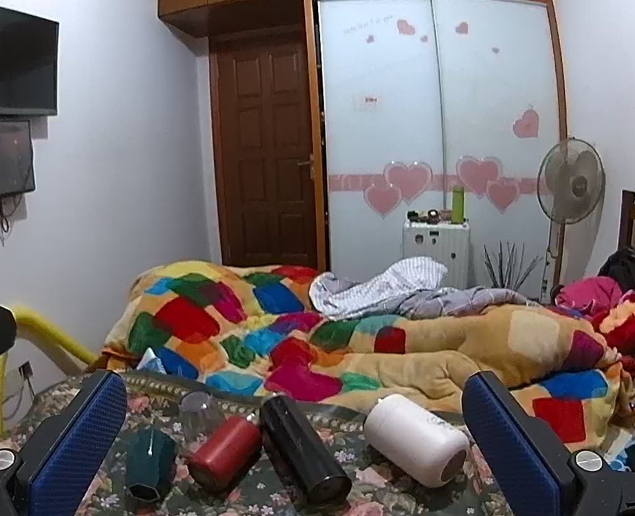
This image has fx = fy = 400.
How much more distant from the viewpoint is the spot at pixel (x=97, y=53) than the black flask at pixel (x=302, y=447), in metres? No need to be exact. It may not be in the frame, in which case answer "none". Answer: About 1.2 m.
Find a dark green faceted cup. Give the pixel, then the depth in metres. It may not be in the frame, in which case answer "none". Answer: (x=150, y=463), 0.4 m
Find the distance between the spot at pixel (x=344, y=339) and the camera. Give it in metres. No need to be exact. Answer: About 1.0 m.
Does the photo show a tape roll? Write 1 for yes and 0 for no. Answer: 0
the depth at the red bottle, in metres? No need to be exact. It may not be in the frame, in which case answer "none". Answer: About 0.5 m.
